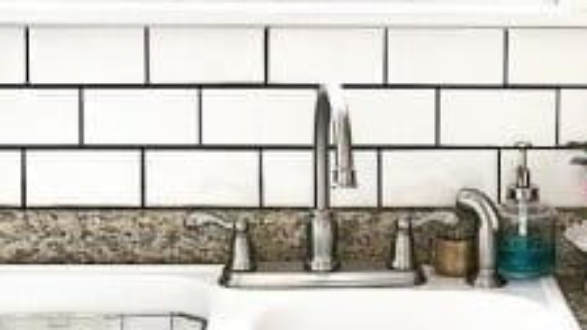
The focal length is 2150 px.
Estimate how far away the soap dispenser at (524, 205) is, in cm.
276.2
